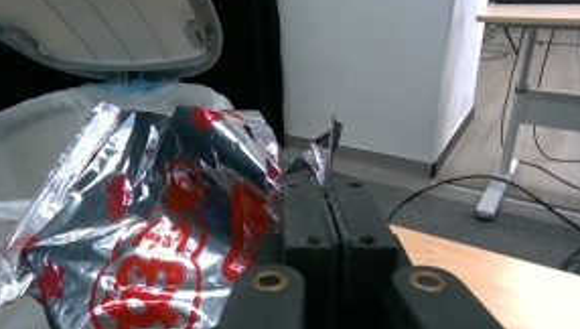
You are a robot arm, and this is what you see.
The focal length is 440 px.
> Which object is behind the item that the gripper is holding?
A white bin with its lid up
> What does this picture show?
A black gripper holds a shiny silver wrapper with red markings in front of an open white bin, with a wall and a table in the background.
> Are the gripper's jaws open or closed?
Closed, pinching something
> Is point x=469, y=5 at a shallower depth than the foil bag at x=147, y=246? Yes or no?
No
